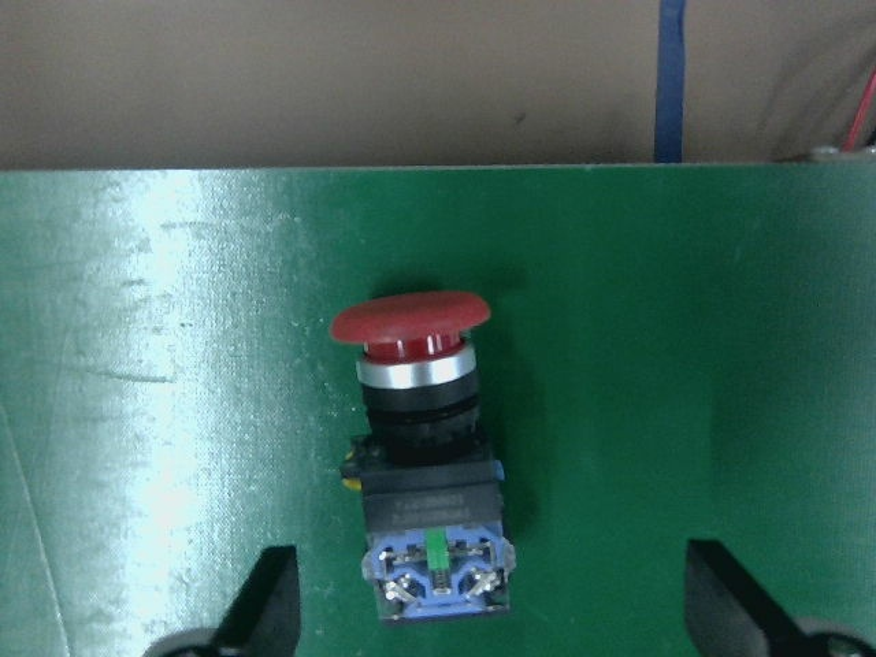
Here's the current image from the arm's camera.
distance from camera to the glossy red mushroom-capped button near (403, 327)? Roughly 15.3cm from the viewpoint.
